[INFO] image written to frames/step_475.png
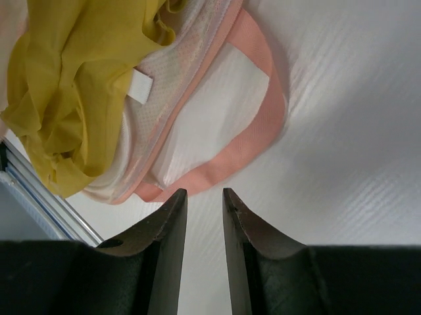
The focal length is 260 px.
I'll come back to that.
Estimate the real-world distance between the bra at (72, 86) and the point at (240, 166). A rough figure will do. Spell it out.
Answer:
fourteen centimetres
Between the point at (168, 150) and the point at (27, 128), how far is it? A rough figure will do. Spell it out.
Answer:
twelve centimetres
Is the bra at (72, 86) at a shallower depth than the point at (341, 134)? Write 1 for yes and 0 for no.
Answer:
0
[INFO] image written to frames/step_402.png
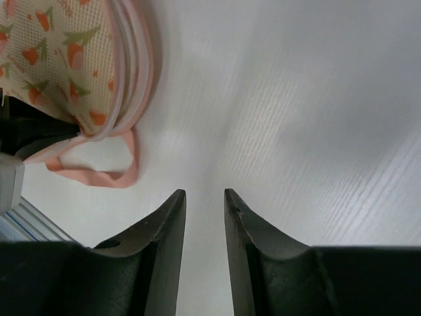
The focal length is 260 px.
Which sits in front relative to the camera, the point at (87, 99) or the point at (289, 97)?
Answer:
the point at (289, 97)
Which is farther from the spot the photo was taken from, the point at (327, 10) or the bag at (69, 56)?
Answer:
the bag at (69, 56)
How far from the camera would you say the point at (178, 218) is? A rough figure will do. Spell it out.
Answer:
eleven centimetres
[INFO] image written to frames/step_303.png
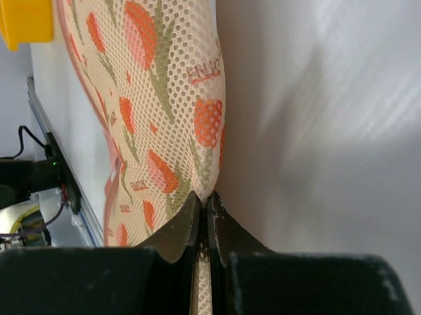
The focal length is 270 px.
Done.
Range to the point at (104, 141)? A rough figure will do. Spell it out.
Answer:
thirty-four centimetres
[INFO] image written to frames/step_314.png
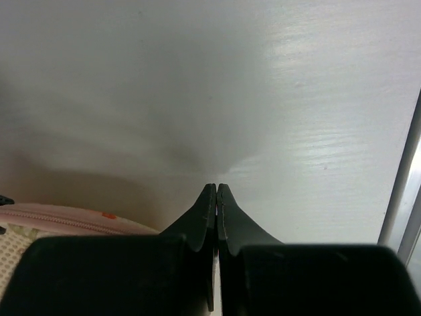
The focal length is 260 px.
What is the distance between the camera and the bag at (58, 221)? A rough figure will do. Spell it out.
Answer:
fourteen centimetres
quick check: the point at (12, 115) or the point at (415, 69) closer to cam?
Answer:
the point at (415, 69)
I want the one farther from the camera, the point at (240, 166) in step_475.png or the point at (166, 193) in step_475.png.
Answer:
the point at (166, 193) in step_475.png
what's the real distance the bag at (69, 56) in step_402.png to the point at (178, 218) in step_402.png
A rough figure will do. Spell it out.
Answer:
twenty-two centimetres
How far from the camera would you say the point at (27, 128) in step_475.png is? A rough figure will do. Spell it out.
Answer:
twenty-one centimetres
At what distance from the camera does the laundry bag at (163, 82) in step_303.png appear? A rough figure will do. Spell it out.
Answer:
thirteen centimetres
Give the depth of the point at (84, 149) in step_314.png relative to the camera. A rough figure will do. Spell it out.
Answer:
fifteen centimetres
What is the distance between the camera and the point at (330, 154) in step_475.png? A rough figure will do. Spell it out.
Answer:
fifteen centimetres
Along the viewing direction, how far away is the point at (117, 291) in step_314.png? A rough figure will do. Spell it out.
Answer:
three centimetres
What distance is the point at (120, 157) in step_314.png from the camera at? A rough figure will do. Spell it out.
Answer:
sixteen centimetres
